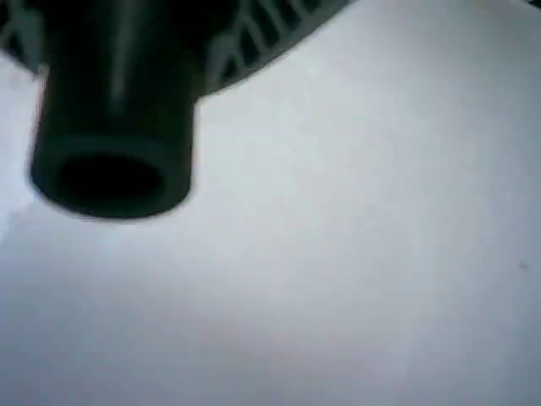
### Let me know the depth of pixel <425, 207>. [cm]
17.9 cm.

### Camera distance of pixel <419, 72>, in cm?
15.3 cm.

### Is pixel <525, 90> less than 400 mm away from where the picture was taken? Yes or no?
Yes.

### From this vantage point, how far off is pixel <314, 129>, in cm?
16.5 cm.

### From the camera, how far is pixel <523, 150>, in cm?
16.5 cm.

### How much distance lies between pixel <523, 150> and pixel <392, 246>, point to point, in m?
0.070 m.

